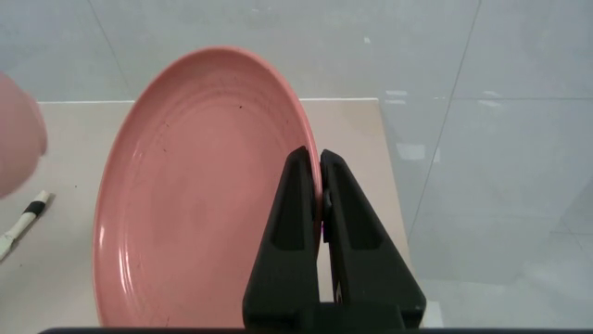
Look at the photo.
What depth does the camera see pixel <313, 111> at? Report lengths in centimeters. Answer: Pixel <313, 111> sits 68.4 centimeters from the camera.
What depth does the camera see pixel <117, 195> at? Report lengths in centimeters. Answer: Pixel <117, 195> sits 18.7 centimeters from the camera.
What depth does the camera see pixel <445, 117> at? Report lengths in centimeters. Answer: Pixel <445, 117> sits 72.3 centimeters from the camera.
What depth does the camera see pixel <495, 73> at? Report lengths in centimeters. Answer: Pixel <495, 73> sits 63.7 centimeters from the camera.
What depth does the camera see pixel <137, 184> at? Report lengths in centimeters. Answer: Pixel <137, 184> sits 18.7 centimeters from the camera.
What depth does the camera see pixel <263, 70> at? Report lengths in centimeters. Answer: Pixel <263, 70> sits 13.5 centimeters from the camera.
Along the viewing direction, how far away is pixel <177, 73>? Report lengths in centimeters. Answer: Looking through the camera, pixel <177, 73> is about 16.4 centimeters away.
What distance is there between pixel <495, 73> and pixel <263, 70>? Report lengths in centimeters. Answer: The actual distance between pixel <495, 73> and pixel <263, 70> is close to 69.0 centimeters.
